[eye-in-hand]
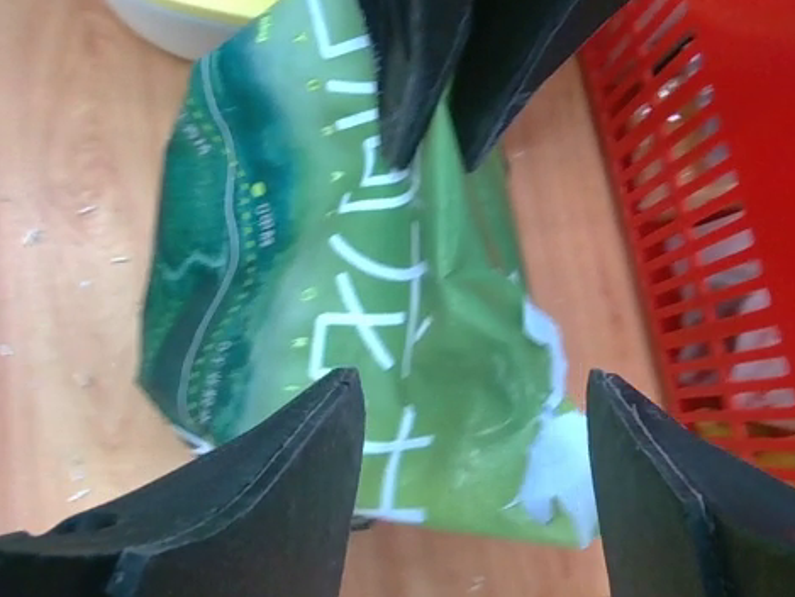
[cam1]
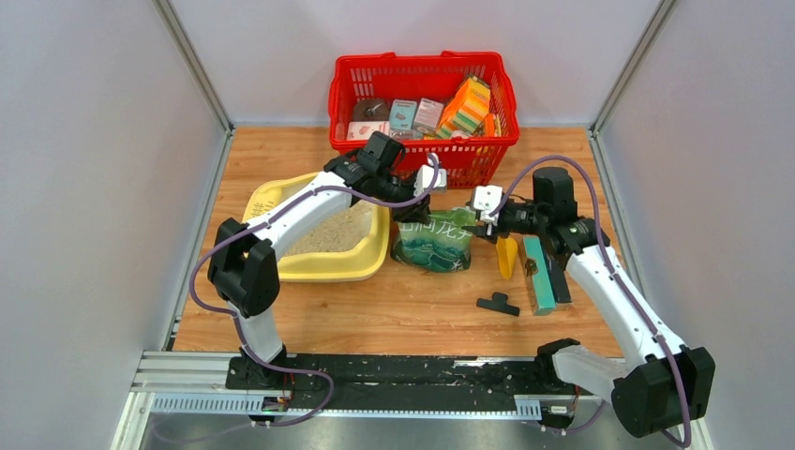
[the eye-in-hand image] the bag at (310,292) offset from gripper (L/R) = Left: 4.2 cm.
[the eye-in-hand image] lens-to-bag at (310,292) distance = 20.9 cm.
